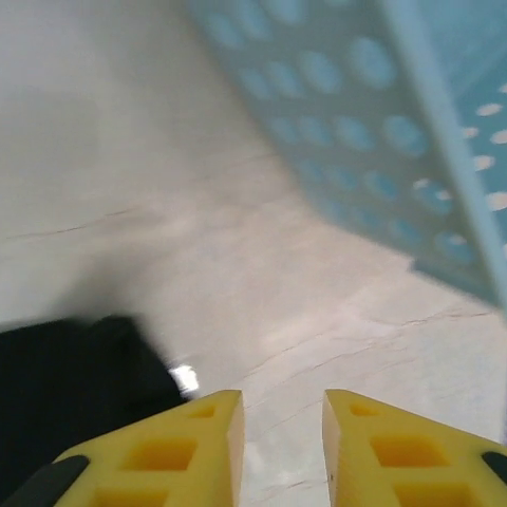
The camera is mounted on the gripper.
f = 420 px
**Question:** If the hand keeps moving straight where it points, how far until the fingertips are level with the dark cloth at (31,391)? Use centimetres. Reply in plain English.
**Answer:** In the pointing direction, the distance still to close between the jaws and the dark cloth is 2.1 centimeters.

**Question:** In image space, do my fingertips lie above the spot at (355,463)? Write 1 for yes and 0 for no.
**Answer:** 1.

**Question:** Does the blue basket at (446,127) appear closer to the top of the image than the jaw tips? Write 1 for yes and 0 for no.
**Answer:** 1.

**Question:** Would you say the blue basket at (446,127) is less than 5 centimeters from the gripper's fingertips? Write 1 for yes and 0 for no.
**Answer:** 0

